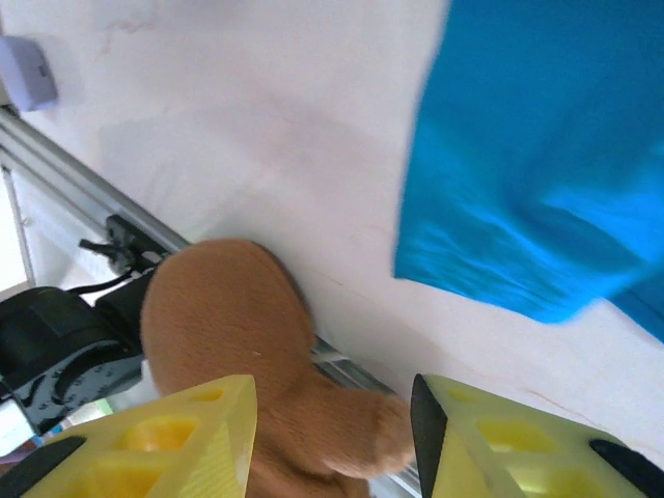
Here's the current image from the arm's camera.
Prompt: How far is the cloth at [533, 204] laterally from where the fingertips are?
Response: It's 8.3cm to the right.

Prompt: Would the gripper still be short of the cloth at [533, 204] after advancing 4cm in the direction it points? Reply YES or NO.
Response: YES

